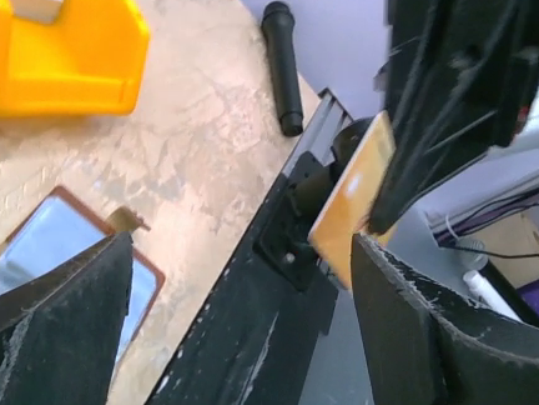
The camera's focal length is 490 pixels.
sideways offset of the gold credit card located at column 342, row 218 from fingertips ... right: 3.6cm
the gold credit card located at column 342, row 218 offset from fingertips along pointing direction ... 2.5cm
